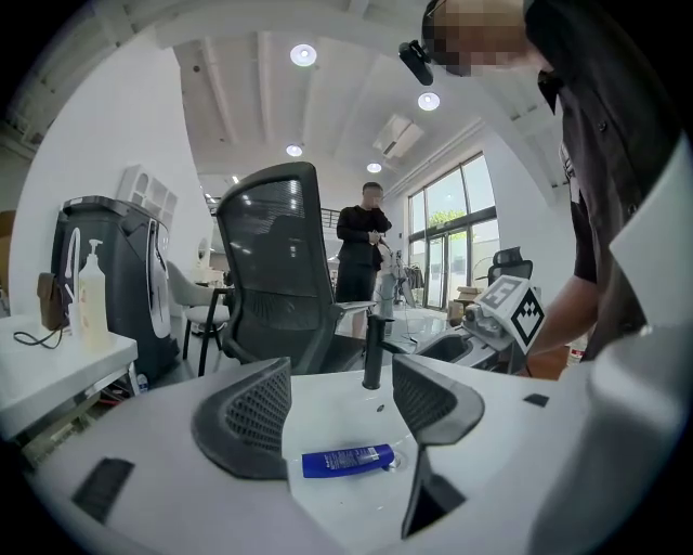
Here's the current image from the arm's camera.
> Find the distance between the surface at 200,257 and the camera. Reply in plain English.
It's 2.99 m away.
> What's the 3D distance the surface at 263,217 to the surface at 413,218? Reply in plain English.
I get 6.61 m.
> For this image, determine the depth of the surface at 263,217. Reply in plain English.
0.40 m from the camera.
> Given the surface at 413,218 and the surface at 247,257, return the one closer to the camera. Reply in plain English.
The surface at 247,257 is closest.
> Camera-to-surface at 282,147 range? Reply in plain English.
4.73 m or so.
